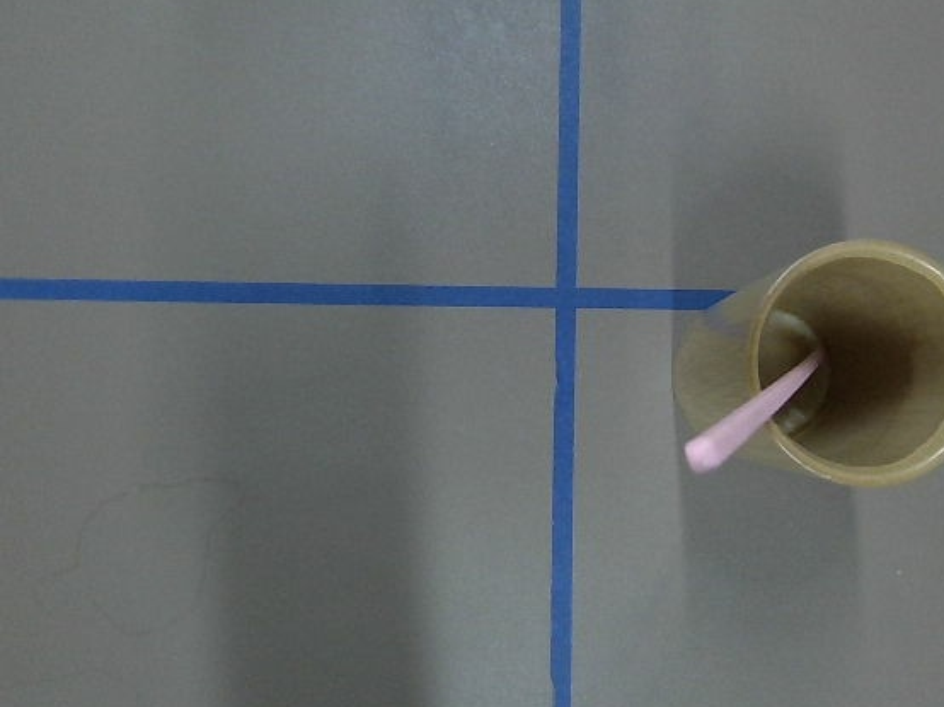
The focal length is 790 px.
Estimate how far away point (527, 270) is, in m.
0.39
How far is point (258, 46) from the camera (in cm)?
38.7
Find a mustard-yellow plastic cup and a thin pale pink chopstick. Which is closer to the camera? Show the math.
Mustard-yellow plastic cup: pixel (871, 362), depth ≈ 34.2 cm
Thin pale pink chopstick: pixel (752, 413), depth ≈ 22.6 cm
Compare the depths: 22.6 < 34.2
Closer: thin pale pink chopstick
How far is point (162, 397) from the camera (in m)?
0.38
